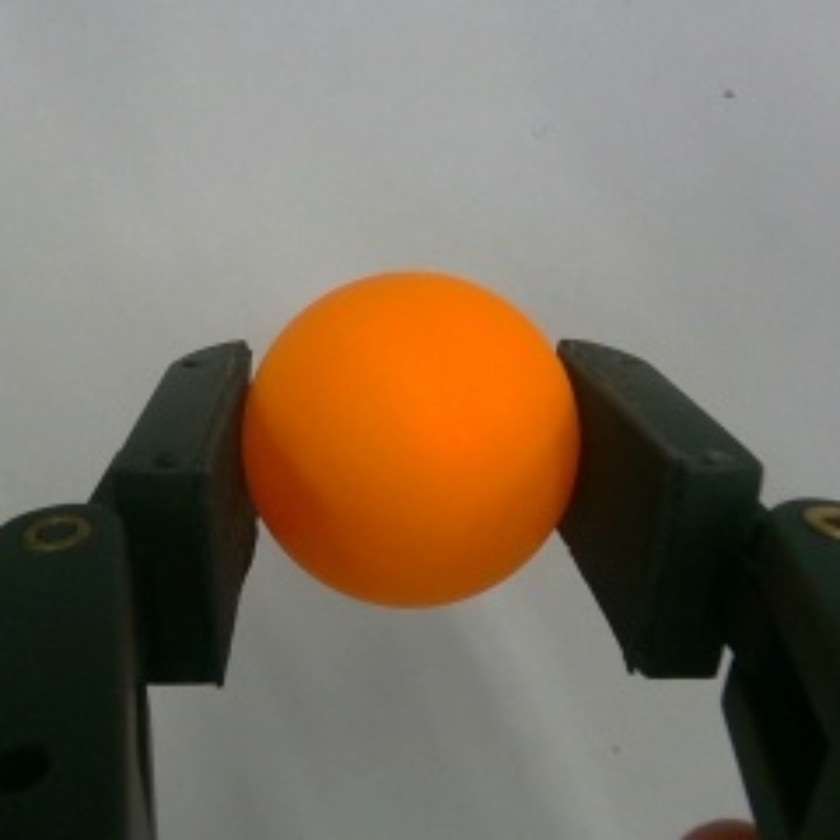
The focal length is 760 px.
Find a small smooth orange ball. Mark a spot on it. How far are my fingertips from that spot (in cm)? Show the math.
Where the fingertips would meet: pixel (408, 464), depth: about 11.2 cm
Small smooth orange ball: pixel (407, 425), depth: about 8.7 cm
Ahead = object depth - fingertip depth = 8.7 - 11.2 = -2.5 cm
Right of the fingertips: about -0.2 cm
Down from the fingertips: about -0.6 cm
Distance = sqrt(ahead^2 + right^2 + down^2) = sqrt((-2.5)^2 + (-0.2)^2 + (-0.6)^2) = 2.6 cm
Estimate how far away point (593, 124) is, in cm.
18.1
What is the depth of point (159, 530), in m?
0.077
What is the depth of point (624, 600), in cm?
8.6
